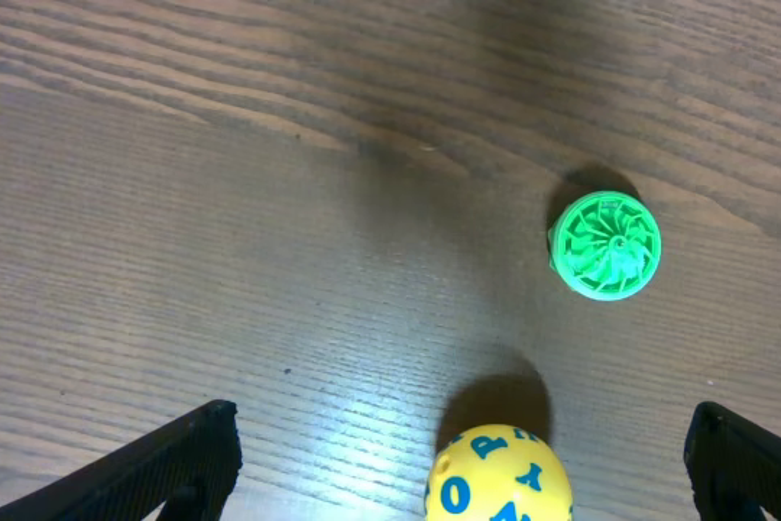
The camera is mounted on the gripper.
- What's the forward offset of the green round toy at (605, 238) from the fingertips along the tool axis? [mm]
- 133 mm along the approach axis.
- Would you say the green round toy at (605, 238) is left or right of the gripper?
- Right!
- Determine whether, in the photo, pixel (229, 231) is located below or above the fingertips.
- Pixel (229, 231) appears above the fingertips in the photo.
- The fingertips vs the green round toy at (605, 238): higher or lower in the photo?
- The fingertips are lower in the photo.
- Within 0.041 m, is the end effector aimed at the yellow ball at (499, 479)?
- No.
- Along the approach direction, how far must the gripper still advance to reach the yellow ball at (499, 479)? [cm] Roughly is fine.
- 6 cm or so.
